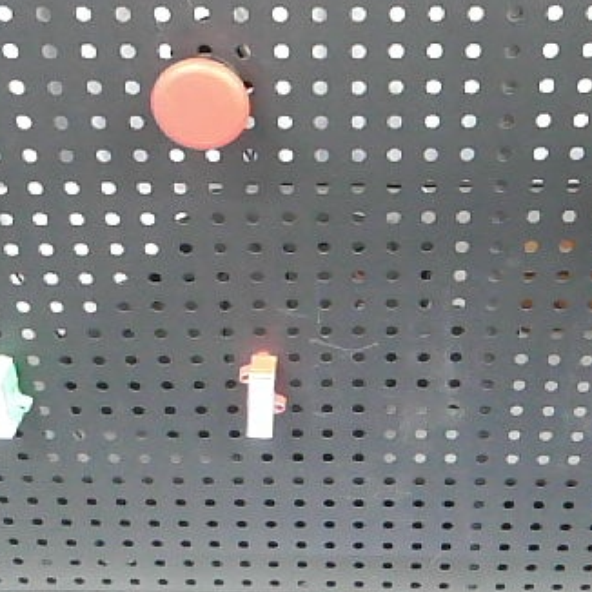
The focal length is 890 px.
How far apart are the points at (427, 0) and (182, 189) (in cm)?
13.5
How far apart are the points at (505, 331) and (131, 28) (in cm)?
22.1
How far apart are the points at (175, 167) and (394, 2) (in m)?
0.12
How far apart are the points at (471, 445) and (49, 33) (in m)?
0.29
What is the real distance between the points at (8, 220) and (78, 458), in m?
0.14
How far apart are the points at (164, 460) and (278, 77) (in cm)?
22.2
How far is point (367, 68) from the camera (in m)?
0.37
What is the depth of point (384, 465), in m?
0.47
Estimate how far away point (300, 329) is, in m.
0.43
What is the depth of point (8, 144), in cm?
38.7
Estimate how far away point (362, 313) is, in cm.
42.7
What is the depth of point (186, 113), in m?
0.35
